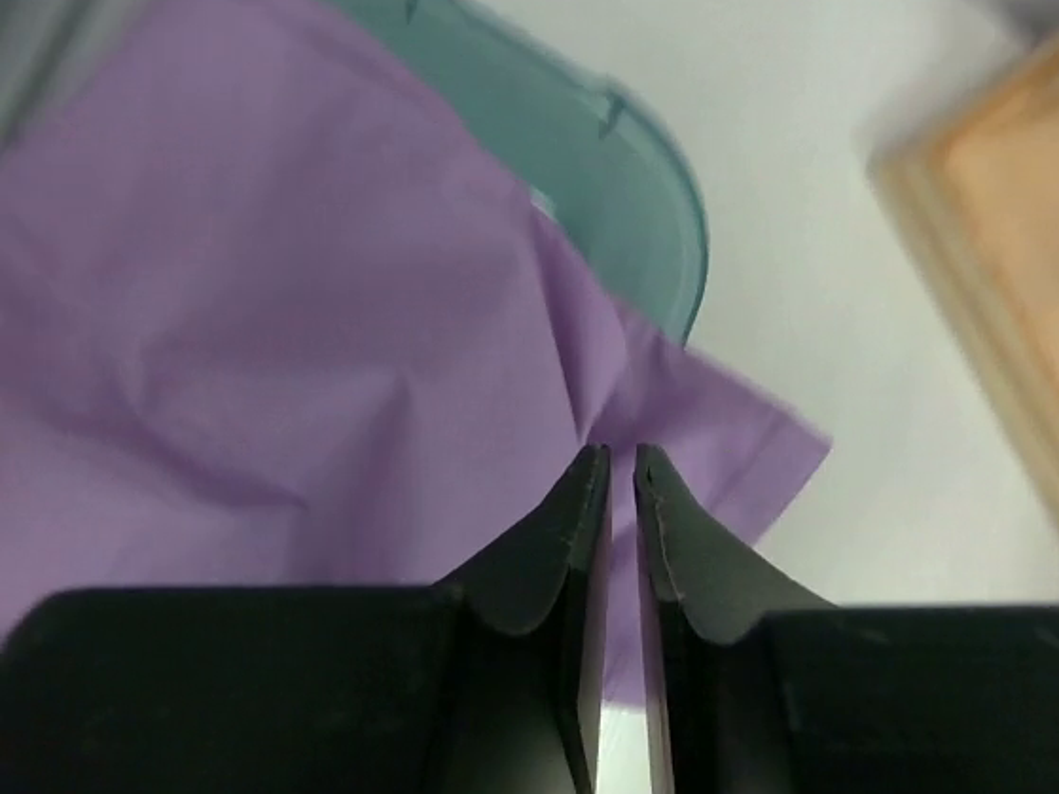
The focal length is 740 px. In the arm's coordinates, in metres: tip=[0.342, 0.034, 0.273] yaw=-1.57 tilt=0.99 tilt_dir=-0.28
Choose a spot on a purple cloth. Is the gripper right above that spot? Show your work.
Purple cloth: at (309, 355)
Going straight down, the gripper lands at: (493, 442)
Gap right in the image ≈ -0.061 m
Gap up in the image ≈ 0.030 m
Image right, in the arm's axes = (cos(yaw), sin(yaw)) = (cos(-1.57), sin(-1.57)) = (0.001, -1.000)
Image up, in the arm's axes = (-sin(yaw), cos(yaw)) = (1.000, 0.001)
Move = gap right * image right + gap up * image up = -0.061 * (0.001, -1.000) + 0.030 * (1.000, 0.001) = (0.030, 0.061) m
Goal = tip + move = (0.342, 0.034) + (0.030, 0.061) = (0.372, 0.095) m
Distance to move = sqrt(0.030^2 + 0.061^2) = 0.068 m
Lined up (within 0.02 m)? 0.068 >= 0.02, so no
